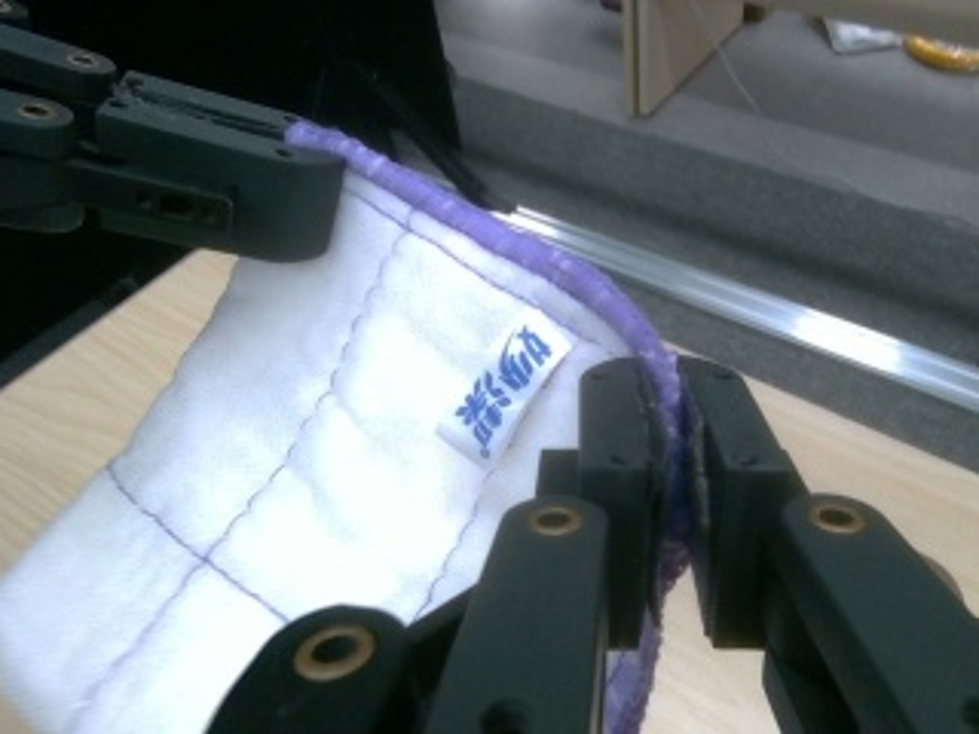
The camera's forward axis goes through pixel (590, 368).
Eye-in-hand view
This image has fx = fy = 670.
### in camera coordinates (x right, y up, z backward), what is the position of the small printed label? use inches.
[-0.4, 0.1, -4.5]

